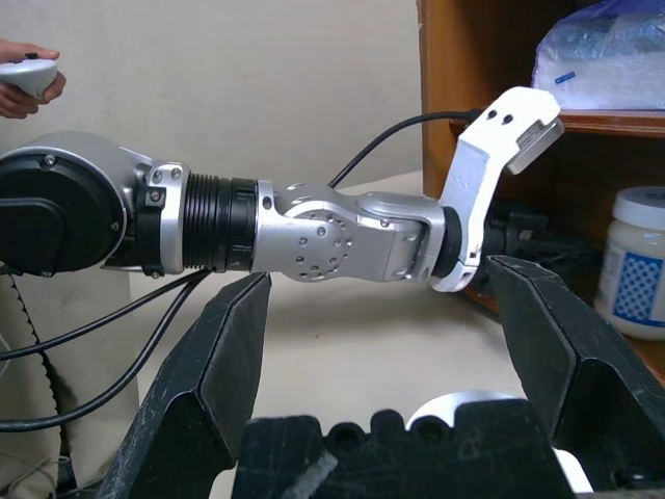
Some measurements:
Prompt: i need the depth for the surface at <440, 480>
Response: Its depth is about 54 millimeters.

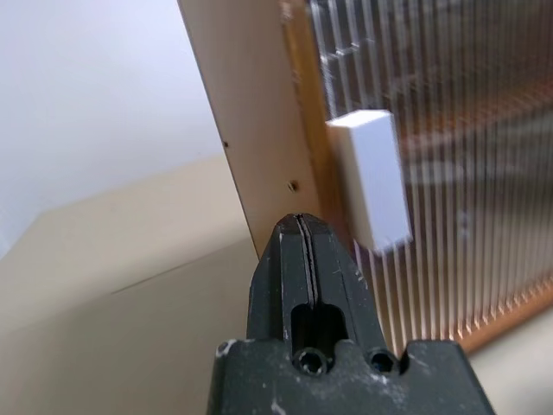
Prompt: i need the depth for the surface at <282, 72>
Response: Its depth is about 115 millimeters.

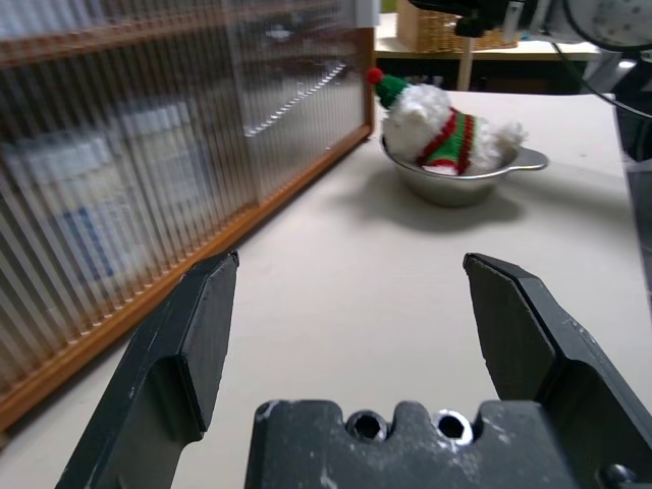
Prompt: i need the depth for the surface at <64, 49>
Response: Its depth is about 194 millimeters.

